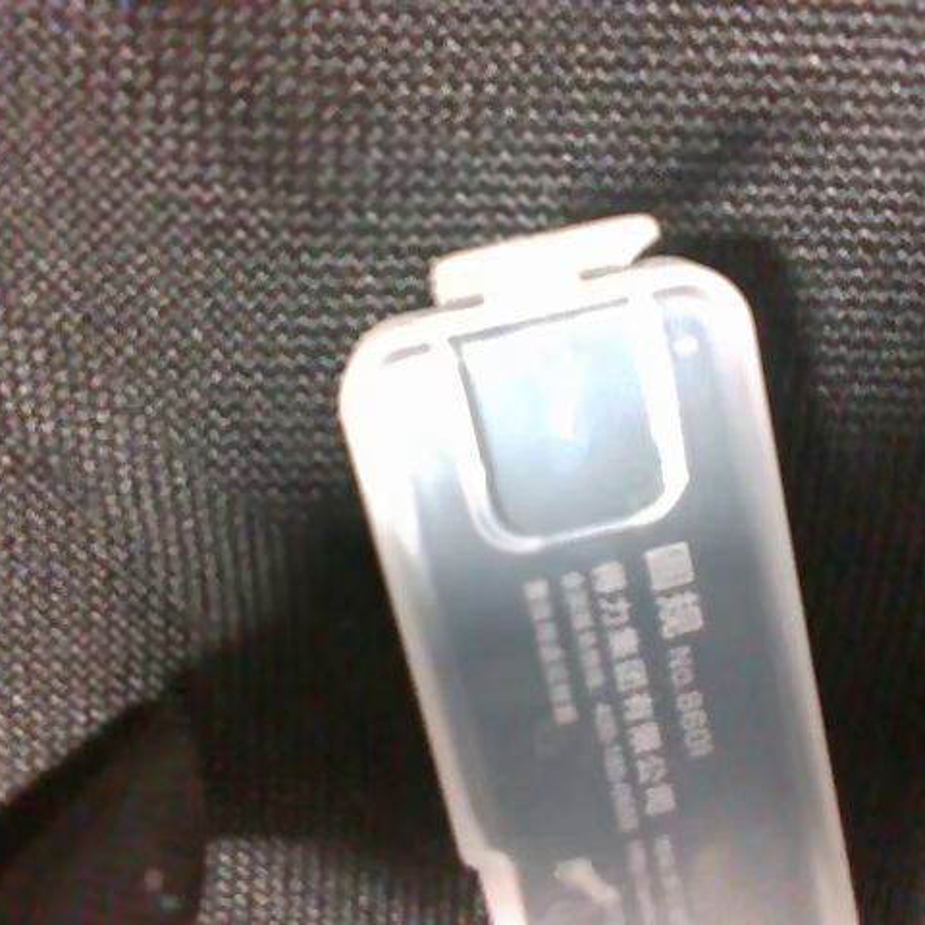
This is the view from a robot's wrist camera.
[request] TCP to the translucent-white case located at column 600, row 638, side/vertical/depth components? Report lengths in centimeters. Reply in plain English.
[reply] Measured from the fingertips in the gripper frame, the translucent-white case located at column 600, row 638 lies 0.1 centimetres to the left, 2.6 centimetres up and 2.0 centimetres back.
